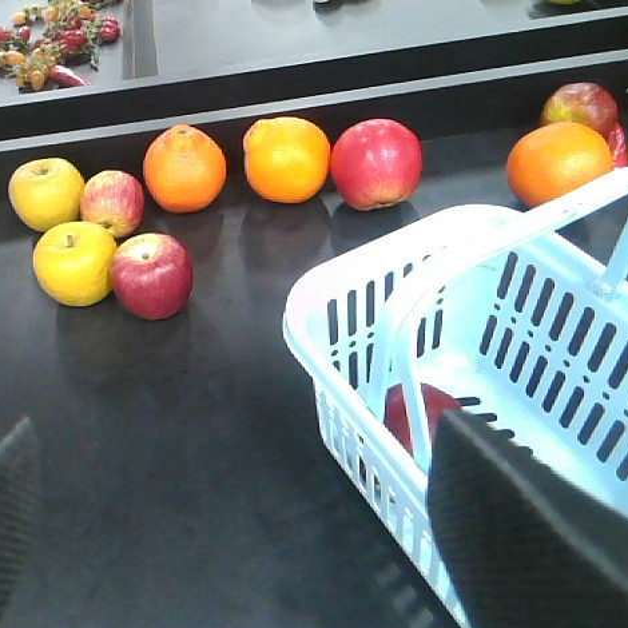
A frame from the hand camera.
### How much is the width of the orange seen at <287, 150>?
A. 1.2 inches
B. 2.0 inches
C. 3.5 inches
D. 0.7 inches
C

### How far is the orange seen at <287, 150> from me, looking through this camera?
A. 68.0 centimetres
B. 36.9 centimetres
A

